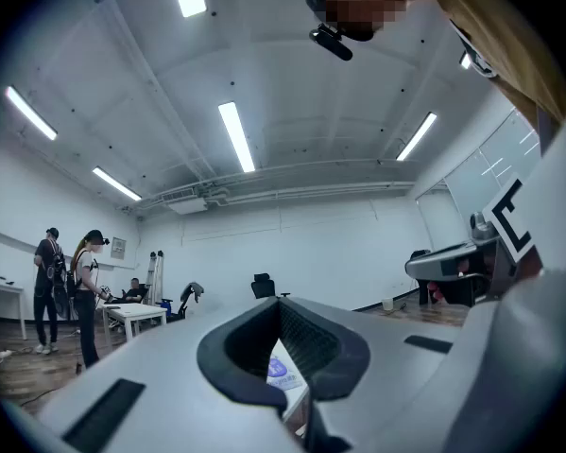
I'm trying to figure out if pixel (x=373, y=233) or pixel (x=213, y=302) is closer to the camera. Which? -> pixel (x=213, y=302)
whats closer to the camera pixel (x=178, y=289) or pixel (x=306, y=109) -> pixel (x=306, y=109)
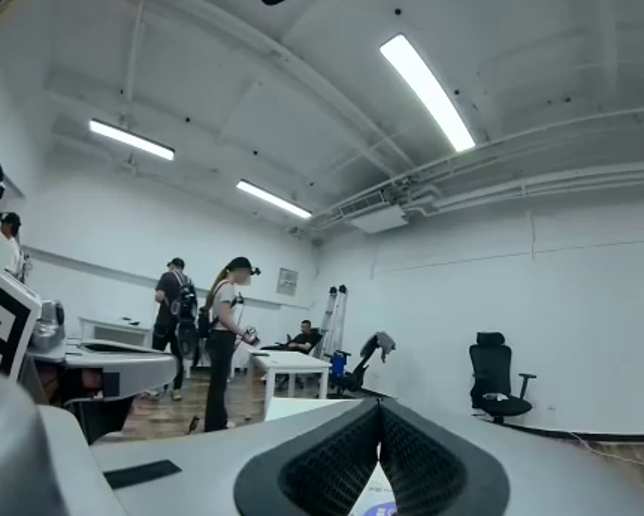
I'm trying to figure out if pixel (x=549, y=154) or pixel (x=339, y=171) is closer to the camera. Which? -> pixel (x=549, y=154)
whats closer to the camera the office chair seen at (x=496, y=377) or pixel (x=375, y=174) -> the office chair seen at (x=496, y=377)
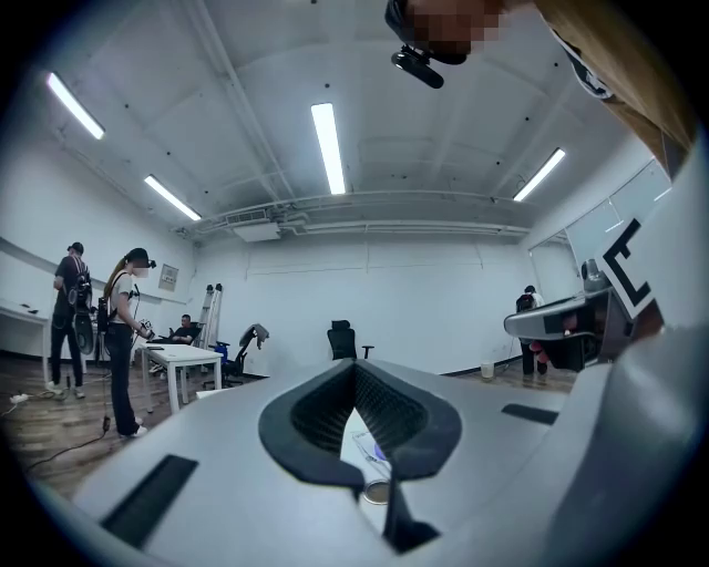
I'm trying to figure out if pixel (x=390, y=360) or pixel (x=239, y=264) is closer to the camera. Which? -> pixel (x=390, y=360)
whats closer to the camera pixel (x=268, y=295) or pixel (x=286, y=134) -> pixel (x=286, y=134)
